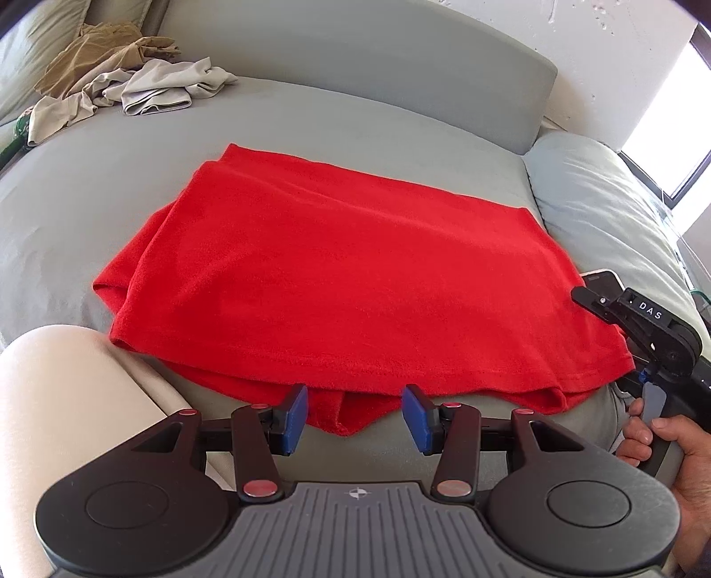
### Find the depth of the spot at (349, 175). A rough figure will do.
33 cm

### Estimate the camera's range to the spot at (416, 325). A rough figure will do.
21 cm

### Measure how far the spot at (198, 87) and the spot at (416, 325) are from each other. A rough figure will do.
47 cm

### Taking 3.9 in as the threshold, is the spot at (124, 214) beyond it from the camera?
yep

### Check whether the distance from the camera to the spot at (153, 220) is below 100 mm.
nope

